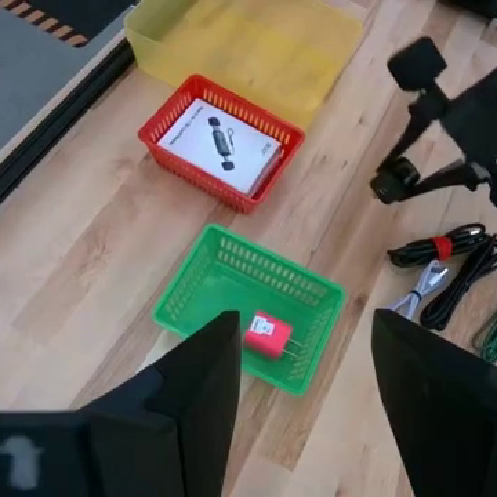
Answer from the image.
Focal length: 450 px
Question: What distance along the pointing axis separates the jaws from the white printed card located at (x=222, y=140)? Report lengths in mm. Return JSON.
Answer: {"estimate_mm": 425}

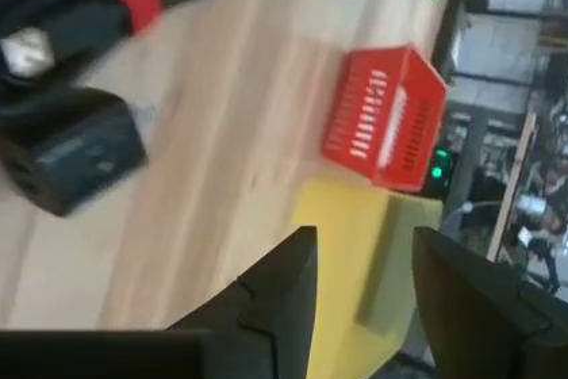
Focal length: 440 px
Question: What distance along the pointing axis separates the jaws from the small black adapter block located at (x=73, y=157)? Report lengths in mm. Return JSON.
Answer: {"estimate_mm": 41}

